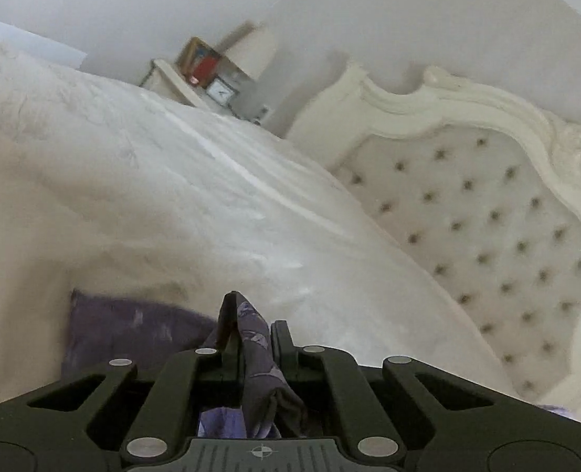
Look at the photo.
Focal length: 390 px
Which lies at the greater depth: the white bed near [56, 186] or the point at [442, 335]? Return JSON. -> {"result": "point at [442, 335]"}
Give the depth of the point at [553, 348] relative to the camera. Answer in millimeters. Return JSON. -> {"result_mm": 1220}
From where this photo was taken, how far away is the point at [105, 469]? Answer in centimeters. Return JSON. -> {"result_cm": 5.0}
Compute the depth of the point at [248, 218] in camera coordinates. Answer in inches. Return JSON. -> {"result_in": 27.2}
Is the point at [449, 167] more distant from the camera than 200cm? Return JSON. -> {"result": false}
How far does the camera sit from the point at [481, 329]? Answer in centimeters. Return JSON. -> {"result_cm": 132.3}
